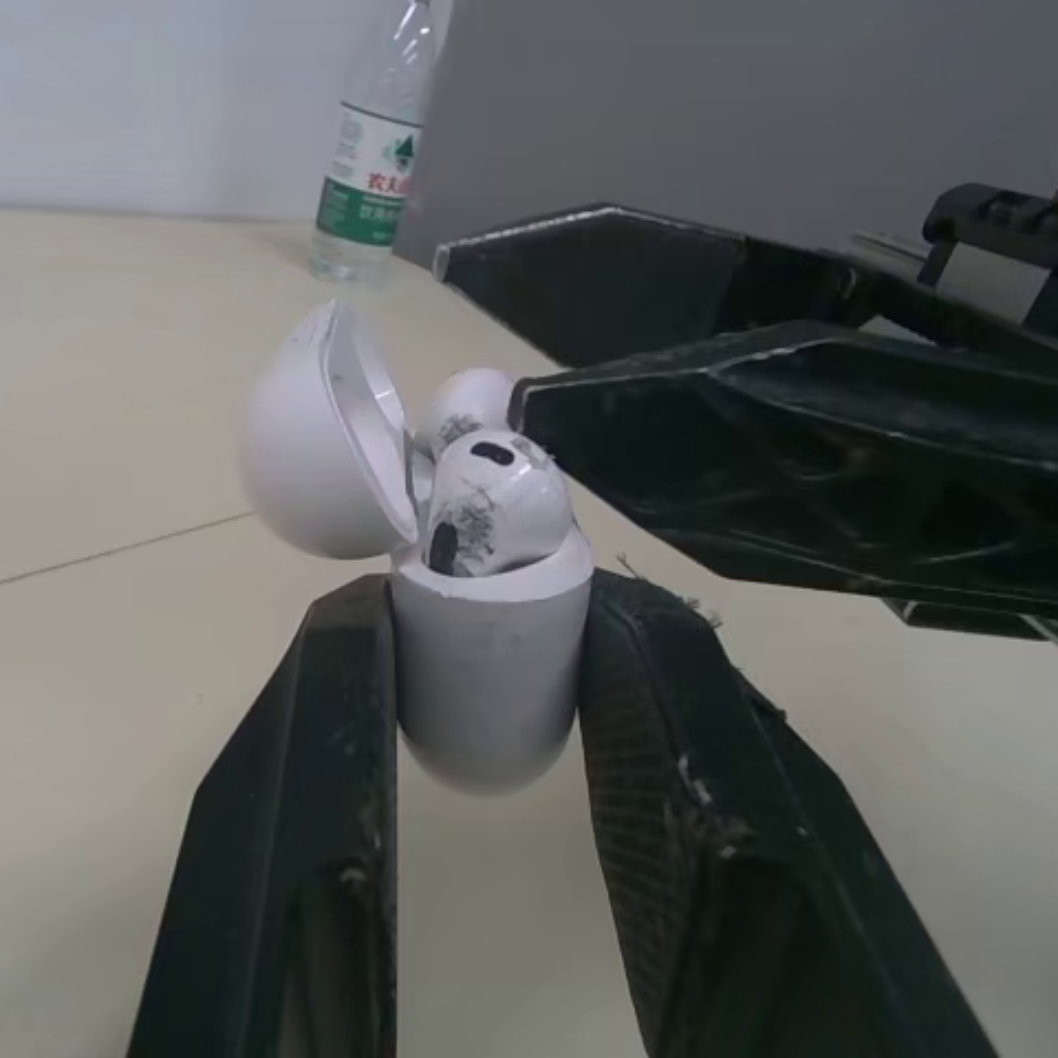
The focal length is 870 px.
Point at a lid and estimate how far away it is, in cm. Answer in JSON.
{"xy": [329, 430], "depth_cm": 7.7}
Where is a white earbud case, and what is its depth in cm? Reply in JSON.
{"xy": [481, 664], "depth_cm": 8.0}
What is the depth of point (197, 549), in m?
0.305
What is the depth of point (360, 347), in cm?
8.9
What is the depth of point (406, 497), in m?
0.083
